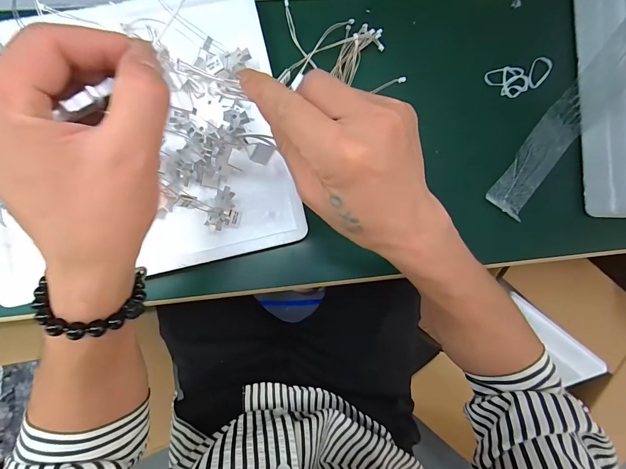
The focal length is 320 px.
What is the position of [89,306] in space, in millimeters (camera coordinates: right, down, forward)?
(-120, 39, 172)

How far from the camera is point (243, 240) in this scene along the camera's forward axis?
29.7 cm

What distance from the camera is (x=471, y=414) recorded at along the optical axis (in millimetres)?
303

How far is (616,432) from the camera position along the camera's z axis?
35.03 inches

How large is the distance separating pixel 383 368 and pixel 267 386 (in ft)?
0.564

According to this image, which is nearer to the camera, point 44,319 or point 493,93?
point 44,319

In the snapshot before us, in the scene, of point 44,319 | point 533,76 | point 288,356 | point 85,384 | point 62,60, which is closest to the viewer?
point 62,60

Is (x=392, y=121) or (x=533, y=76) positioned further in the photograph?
(x=533, y=76)

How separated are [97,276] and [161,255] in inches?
4.82

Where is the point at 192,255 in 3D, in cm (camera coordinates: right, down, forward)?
(-10.9, 1.9, 29.1)

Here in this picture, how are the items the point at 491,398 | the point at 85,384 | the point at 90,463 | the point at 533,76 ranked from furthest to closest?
the point at 533,76
the point at 491,398
the point at 90,463
the point at 85,384

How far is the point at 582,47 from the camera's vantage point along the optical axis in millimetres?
336

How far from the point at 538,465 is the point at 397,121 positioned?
266 millimetres

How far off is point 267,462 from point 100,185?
0.261m

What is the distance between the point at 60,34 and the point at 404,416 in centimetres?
51.3

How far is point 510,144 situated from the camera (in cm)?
34.1

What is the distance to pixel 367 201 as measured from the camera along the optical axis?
0.572ft

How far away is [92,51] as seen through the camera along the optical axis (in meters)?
0.144

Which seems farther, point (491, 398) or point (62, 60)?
point (491, 398)

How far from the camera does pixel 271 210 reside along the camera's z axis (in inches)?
11.84

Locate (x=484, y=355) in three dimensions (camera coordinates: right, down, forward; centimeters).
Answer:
(14.5, 10.2, 27.1)

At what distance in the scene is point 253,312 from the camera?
0.522 m

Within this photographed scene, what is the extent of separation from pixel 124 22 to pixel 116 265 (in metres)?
0.262
